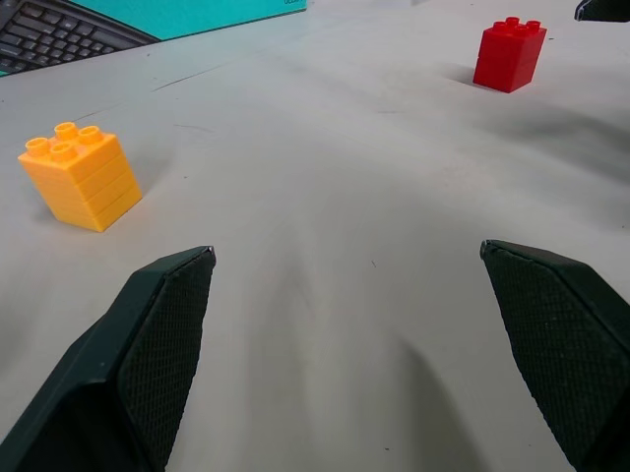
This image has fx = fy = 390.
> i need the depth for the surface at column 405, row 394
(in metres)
It's about 0.117 metres away.
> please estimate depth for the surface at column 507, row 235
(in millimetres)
It's 169 millimetres away.
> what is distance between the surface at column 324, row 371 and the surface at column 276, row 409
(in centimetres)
1.9 centimetres or so.
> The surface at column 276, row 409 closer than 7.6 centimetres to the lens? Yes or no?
No
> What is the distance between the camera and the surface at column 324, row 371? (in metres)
Looks like 0.124 metres.
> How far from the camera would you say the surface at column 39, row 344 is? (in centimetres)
Close to 13.6 centimetres.
